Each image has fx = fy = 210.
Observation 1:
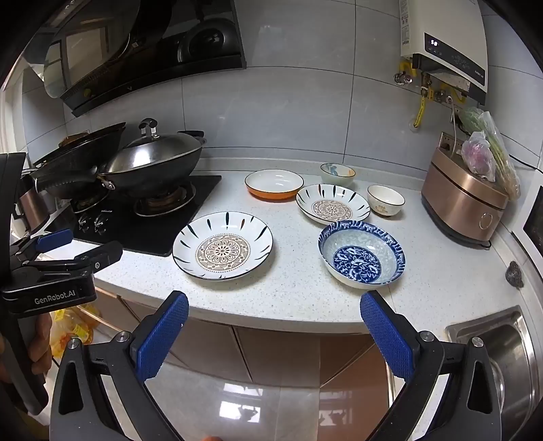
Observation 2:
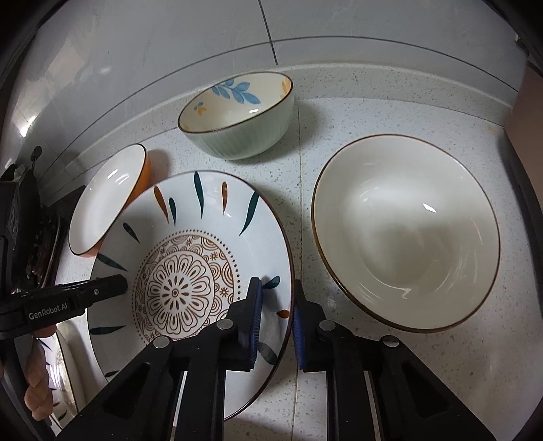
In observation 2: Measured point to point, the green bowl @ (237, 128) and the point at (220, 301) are 12.0cm apart.
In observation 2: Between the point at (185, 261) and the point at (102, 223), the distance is 18.2cm.
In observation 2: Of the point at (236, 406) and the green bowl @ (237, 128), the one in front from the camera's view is the point at (236, 406).
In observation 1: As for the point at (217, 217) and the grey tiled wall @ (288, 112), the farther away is the grey tiled wall @ (288, 112).
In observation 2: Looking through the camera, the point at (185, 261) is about 15.7cm away.
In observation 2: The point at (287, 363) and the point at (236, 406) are 4.4cm apart.
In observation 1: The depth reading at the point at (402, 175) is 67.5cm.
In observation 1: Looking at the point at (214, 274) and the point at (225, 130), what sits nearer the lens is the point at (214, 274).
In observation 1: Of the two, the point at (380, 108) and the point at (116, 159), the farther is the point at (380, 108).
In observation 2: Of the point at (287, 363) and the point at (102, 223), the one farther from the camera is the point at (102, 223).
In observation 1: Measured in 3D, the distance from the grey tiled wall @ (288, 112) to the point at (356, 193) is 36.7cm.
